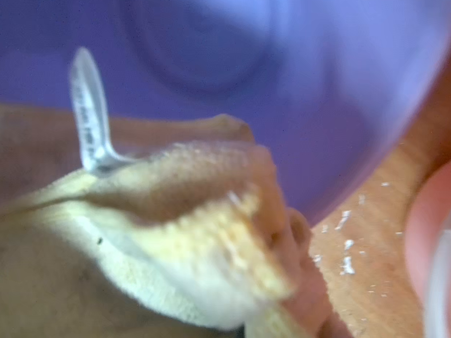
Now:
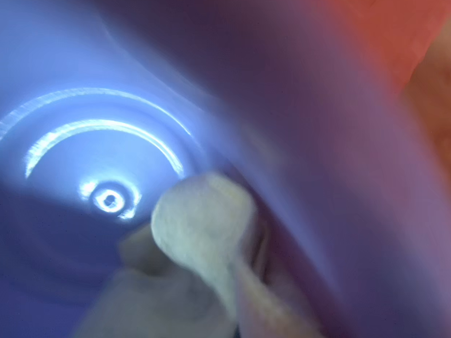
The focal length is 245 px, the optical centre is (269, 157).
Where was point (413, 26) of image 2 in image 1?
out of view
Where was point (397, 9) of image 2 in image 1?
out of view
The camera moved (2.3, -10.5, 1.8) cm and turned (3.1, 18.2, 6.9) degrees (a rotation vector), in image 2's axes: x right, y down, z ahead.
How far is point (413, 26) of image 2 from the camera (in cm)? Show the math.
In image 1: out of view, so can't triangulate
Estimated depth: about 21.1 cm
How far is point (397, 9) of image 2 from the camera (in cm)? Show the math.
In image 1: out of view, so can't triangulate
Estimated depth: about 20.7 cm
